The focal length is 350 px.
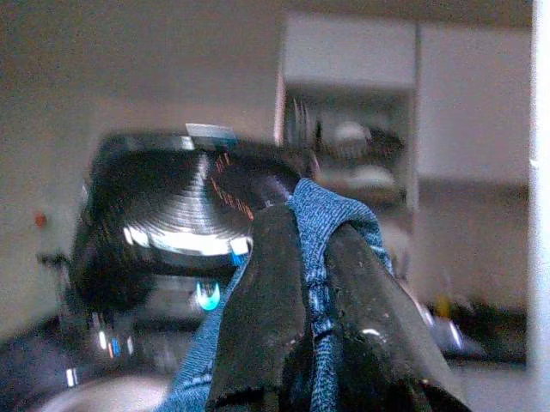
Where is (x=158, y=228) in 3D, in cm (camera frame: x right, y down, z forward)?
(-21.7, 5.0, 64.7)

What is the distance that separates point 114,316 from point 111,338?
0.037 m

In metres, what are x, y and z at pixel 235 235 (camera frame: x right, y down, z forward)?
(-0.076, 0.063, 0.656)

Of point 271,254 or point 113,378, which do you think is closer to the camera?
point 271,254

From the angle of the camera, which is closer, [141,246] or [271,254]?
[271,254]

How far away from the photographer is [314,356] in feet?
0.209

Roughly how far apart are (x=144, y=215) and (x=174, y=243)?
0.081 meters

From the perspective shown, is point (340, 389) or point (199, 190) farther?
point (199, 190)

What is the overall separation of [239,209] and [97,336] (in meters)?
0.332

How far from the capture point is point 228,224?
0.663m

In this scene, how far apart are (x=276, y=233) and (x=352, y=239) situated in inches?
0.65

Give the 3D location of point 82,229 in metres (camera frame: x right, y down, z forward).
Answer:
(-0.365, 0.052, 0.654)

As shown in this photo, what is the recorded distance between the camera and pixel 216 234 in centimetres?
65.3

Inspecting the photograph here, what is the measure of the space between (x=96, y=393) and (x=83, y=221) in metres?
0.302

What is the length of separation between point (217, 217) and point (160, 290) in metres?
0.167

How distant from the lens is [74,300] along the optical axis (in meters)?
0.599

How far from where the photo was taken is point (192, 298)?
0.621 m

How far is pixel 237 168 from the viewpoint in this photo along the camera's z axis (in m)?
0.704

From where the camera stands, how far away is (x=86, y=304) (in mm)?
597

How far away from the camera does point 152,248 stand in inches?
24.76

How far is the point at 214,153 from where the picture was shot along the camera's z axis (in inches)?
27.72
